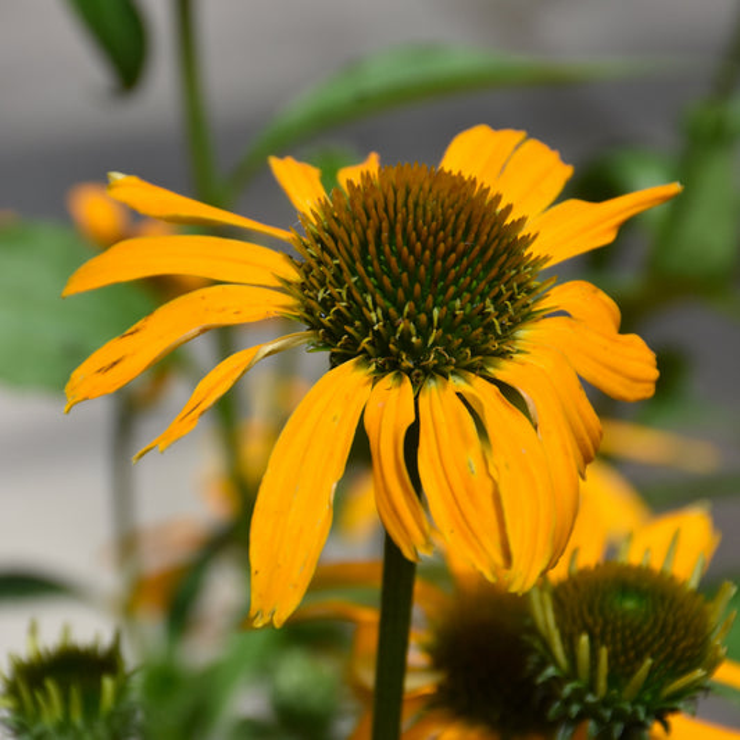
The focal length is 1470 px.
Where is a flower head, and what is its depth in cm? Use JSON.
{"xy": [403, 347], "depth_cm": 20.4}
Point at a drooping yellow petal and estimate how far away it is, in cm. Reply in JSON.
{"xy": [303, 490], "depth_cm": 18.0}
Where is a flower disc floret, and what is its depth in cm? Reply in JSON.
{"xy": [415, 274], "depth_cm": 21.1}
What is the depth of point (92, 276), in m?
0.197
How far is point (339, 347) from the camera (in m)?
0.204
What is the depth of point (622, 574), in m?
0.214
